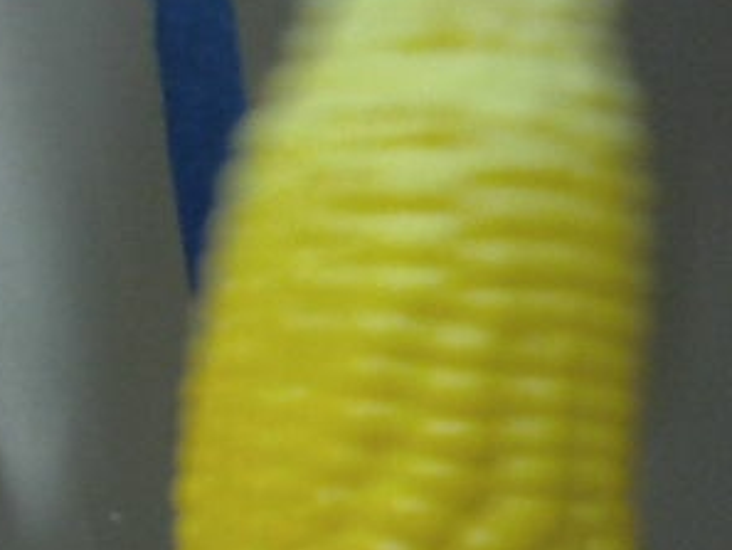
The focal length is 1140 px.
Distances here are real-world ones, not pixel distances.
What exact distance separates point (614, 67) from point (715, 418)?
47 mm

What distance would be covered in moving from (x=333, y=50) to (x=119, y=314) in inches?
1.74

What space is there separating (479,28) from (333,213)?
0.081ft

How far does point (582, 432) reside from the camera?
118 millimetres

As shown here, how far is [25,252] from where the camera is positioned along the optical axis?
139mm

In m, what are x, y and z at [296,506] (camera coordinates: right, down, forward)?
(-0.007, 0.023, 0.115)

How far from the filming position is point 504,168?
11.5cm

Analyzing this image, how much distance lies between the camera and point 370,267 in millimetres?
114

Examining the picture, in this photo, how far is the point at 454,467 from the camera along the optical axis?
11.3cm

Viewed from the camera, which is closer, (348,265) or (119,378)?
(348,265)

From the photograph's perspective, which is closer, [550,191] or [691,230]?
[550,191]

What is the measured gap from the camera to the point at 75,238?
0.457ft

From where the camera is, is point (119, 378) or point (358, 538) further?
point (119, 378)

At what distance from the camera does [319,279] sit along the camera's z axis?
0.376 ft

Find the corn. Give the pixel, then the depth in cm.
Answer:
(427, 432), 11.3 cm

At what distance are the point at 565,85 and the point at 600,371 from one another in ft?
0.097

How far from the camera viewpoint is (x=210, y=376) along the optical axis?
0.396 feet

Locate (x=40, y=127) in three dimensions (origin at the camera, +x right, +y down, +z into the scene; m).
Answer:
(-0.040, -0.018, 0.137)
